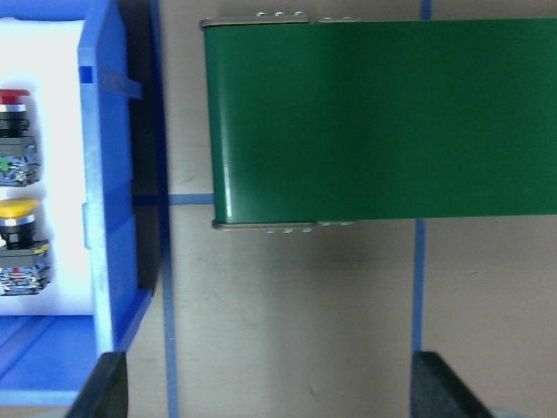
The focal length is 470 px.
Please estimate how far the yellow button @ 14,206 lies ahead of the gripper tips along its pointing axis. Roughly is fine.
Roughly 23cm.
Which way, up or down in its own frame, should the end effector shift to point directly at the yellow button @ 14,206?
Move the gripper up.
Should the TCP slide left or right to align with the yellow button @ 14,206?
Pretty sure it's left.
